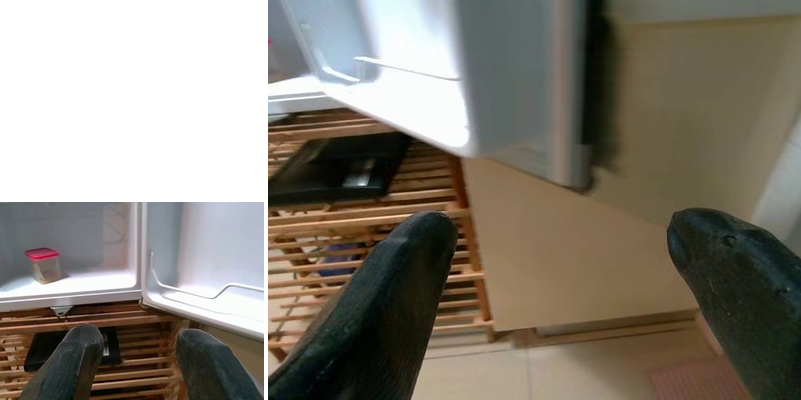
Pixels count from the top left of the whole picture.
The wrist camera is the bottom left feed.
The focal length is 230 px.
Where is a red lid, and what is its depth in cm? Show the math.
Position in the image: (42, 253)
Edge pixels: (27, 255), (56, 251)
Size in the image = sqrt((56 - 27)^2 + (255 - 251)^2) = 29 px
Real size: about 6.8 cm
Depth = focal length * real size / size in the image = 230 * 6.8 / 29 = 53.9 cm
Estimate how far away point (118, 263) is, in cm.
65.7
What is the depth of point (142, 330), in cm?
76.2
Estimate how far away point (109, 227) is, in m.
0.628
